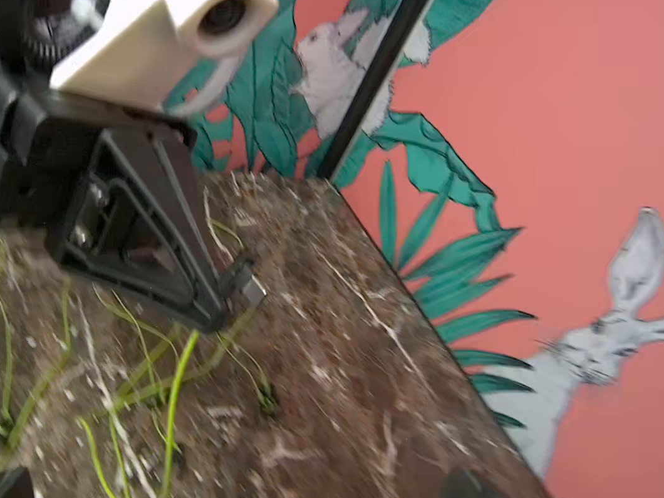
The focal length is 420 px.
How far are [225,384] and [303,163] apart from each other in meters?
0.563

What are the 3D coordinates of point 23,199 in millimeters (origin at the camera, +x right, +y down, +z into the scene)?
(-120, -18, 142)

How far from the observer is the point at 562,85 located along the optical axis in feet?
2.063

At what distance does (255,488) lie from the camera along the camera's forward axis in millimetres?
400

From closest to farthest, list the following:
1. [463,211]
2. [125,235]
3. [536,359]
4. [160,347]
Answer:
[125,235] → [160,347] → [536,359] → [463,211]

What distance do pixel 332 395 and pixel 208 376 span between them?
0.516ft

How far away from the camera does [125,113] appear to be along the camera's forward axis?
0.541ft

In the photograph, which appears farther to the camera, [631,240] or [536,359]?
[536,359]

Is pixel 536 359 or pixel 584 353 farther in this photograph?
pixel 536 359

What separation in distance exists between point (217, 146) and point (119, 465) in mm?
566

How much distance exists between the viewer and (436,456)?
54.7 centimetres

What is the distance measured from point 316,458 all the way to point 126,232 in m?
0.367

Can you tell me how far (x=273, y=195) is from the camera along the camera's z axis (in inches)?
30.37

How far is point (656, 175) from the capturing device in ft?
1.845

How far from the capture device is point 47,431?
330 millimetres

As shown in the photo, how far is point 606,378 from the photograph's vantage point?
593 millimetres

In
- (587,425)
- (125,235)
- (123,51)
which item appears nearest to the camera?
(123,51)

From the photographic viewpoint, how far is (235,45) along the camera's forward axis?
0.511 feet

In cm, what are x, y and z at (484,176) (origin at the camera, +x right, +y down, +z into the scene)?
(21.5, -10.0, 70.4)

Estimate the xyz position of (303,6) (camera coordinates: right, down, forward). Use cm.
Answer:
(-5.1, -35.9, 67.9)

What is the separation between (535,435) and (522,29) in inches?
20.36

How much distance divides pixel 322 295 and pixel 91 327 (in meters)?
0.335
